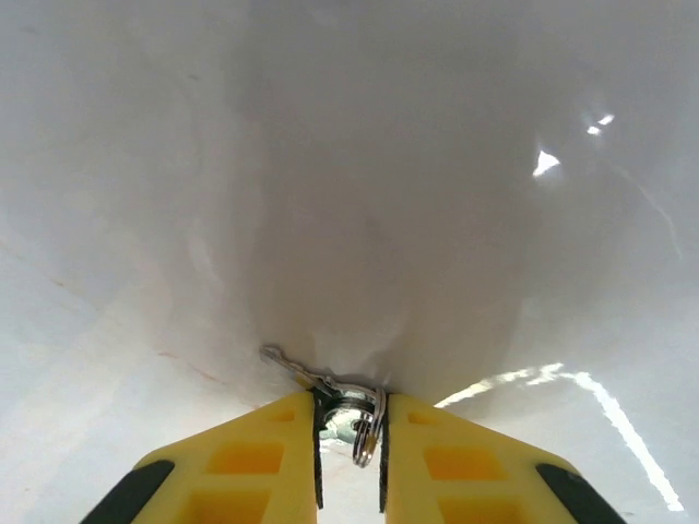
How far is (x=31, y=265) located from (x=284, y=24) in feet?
0.219

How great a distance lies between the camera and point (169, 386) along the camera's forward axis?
0.096m

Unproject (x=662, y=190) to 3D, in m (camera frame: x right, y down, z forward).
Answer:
(0.045, -0.010, 0.061)

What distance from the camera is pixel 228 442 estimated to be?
7.1 centimetres

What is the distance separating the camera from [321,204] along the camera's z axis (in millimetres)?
68

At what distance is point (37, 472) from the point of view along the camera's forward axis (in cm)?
12.3

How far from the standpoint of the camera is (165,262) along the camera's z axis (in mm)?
78

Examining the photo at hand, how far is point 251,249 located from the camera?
0.243 feet

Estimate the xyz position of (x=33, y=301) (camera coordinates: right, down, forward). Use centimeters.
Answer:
(-6.4, 0.8, 8.6)

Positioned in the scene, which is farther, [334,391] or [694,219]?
[334,391]

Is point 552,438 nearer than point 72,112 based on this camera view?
No

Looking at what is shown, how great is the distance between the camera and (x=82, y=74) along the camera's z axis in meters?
0.061

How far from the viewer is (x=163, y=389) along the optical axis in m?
0.097

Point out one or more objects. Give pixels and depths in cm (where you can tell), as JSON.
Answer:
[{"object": "key", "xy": [329, 389], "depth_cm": 9.0}, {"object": "metal ring", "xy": [368, 431]}]

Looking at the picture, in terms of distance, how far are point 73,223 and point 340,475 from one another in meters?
0.083

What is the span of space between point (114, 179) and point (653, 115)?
0.262 feet
